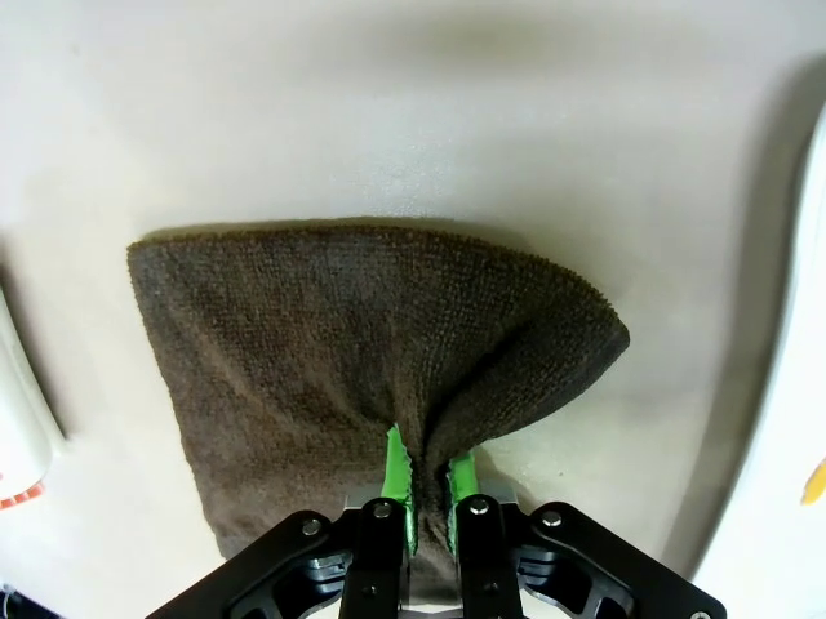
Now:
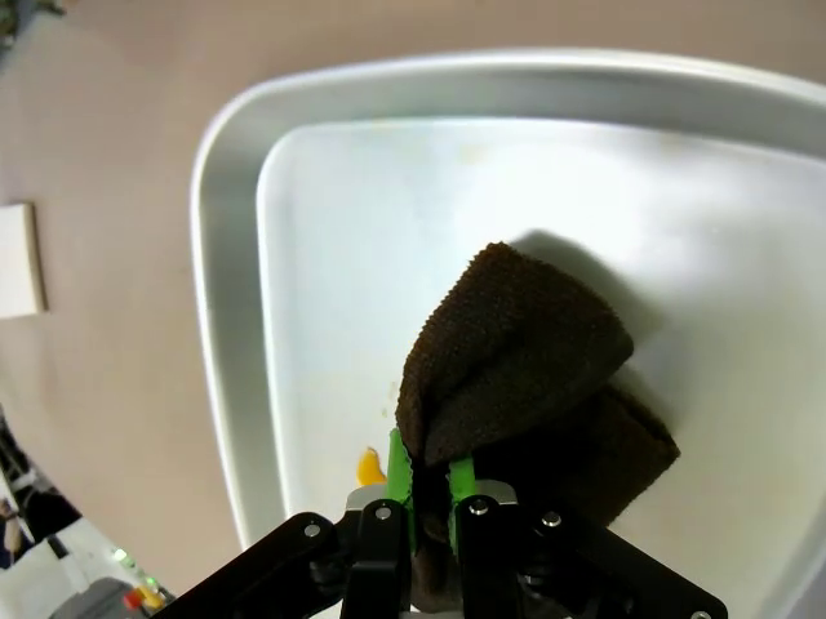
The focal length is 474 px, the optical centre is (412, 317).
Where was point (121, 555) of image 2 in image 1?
out of view
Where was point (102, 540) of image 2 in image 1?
out of view
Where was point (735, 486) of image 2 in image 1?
out of view
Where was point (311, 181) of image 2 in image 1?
out of view
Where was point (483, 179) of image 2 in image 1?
out of view
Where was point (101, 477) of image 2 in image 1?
out of view
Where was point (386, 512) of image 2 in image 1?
on the gripper
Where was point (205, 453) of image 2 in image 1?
hidden
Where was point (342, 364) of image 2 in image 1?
out of view
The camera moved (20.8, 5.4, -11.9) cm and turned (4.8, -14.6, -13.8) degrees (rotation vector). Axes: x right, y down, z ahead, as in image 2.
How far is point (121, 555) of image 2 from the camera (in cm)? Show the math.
Same point in image 1: out of view, so can't triangulate
Depth by eye ≈ 65.1 cm
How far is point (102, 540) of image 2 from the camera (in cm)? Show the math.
Same point in image 1: out of view, so can't triangulate
Depth by eye ≈ 63.4 cm
